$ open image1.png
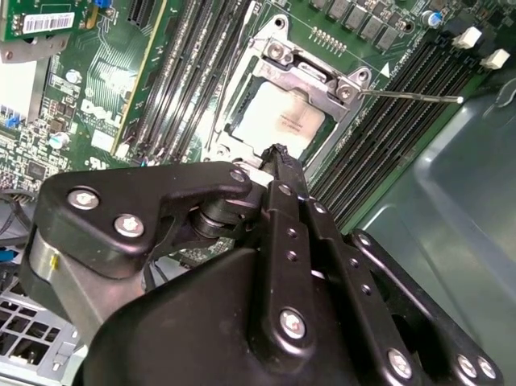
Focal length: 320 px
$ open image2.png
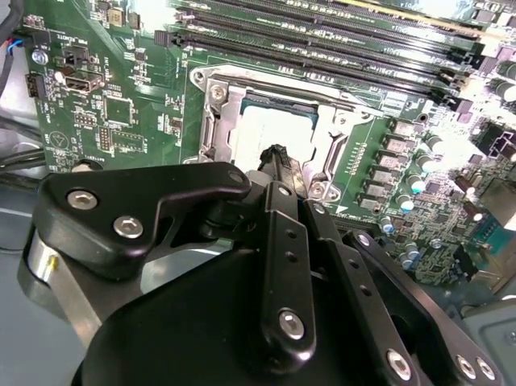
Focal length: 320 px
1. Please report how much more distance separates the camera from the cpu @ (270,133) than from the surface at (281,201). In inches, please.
Around 2.5 in, I think.
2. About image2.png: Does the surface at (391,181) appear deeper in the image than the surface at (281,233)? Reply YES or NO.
YES
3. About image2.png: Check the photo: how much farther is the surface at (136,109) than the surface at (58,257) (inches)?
Roughly 4.6 in farther from the camera.
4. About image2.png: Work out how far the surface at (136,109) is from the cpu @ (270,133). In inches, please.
Roughly 3.2 in in a straight line.
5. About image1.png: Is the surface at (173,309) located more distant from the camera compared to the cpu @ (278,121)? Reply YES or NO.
NO
